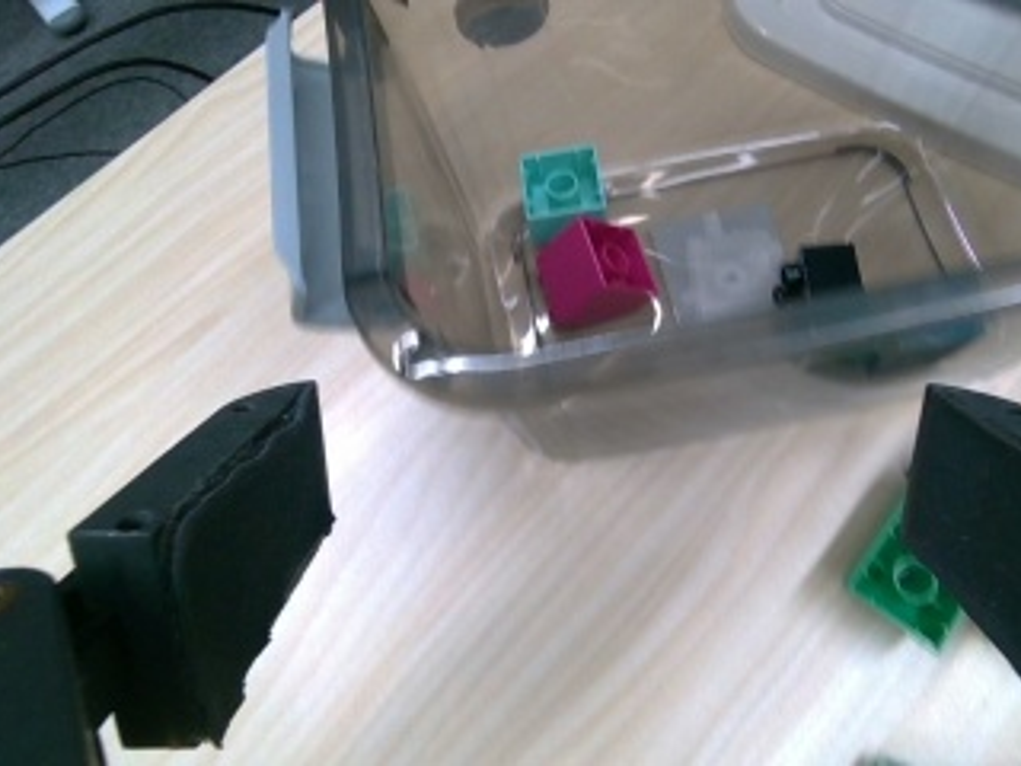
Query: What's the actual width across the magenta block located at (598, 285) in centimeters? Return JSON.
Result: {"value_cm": 4.2}
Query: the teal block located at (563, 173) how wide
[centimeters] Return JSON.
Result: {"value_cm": 3.1}
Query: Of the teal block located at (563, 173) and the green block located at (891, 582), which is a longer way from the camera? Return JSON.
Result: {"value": "teal block"}
